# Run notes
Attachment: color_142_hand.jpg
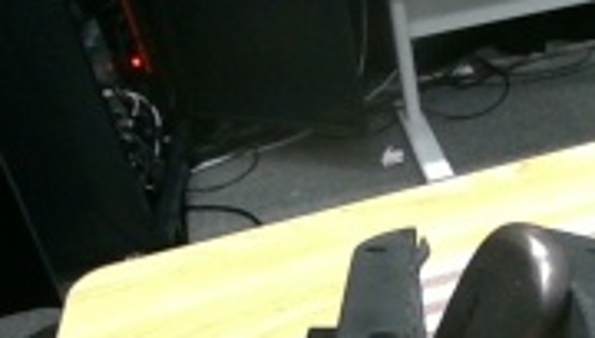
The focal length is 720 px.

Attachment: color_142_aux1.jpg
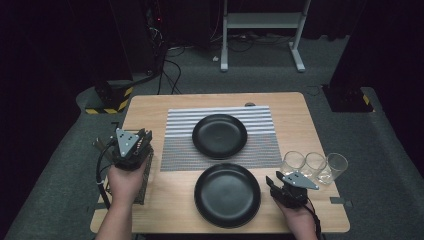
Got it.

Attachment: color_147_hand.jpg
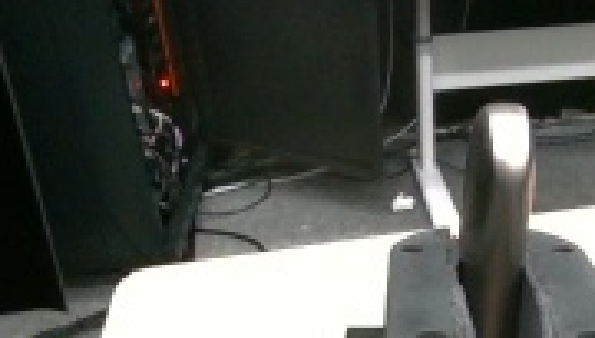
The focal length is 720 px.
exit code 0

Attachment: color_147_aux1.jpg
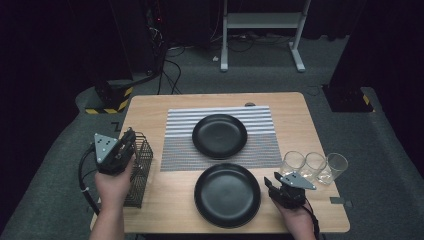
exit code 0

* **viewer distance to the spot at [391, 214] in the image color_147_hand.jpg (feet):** 6.0
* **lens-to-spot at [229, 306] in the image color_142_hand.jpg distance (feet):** 1.5
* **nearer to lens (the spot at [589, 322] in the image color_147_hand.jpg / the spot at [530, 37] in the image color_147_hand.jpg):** spot at [589, 322] in the image color_147_hand.jpg
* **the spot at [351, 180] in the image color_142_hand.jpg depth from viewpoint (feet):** 5.9
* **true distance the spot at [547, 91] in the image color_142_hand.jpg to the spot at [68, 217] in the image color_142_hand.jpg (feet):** 4.2
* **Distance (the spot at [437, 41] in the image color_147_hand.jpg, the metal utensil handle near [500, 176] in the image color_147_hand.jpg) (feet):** 5.9
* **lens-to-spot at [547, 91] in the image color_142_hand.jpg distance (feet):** 6.5
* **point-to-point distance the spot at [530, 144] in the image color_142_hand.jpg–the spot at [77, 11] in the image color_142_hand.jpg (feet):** 3.6
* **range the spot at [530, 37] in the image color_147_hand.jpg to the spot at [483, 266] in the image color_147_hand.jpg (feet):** 6.2
